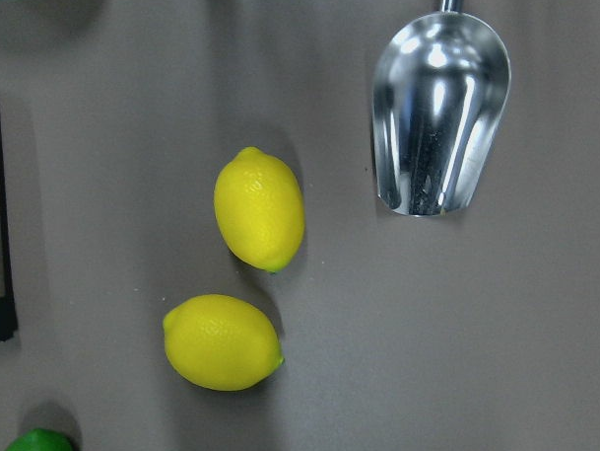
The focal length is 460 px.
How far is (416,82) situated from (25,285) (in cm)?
35.6

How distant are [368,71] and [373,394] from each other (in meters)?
0.27

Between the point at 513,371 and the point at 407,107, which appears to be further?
the point at 513,371

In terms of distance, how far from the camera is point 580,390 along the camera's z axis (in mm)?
380

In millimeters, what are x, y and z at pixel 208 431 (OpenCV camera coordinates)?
(-78, 176, 392)

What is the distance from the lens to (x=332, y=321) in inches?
15.04

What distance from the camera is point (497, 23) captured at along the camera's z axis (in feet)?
1.18

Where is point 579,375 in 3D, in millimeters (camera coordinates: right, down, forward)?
(235, 126, 379)

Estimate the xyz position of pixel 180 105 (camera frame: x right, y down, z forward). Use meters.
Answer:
(-0.097, -0.098, 0.373)

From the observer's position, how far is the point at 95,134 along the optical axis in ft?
1.24

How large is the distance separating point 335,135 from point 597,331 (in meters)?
0.27

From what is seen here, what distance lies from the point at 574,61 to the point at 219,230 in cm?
31.8

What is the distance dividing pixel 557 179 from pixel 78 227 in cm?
39.7

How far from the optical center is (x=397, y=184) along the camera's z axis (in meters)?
0.35

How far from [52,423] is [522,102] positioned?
477 mm

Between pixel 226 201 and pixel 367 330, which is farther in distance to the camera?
pixel 367 330

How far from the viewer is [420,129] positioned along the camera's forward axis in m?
0.34

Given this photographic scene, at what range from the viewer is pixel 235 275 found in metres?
0.38

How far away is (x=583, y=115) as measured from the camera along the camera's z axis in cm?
36.3

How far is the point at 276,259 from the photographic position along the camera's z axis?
0.33 metres

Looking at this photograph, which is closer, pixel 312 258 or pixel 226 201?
pixel 226 201
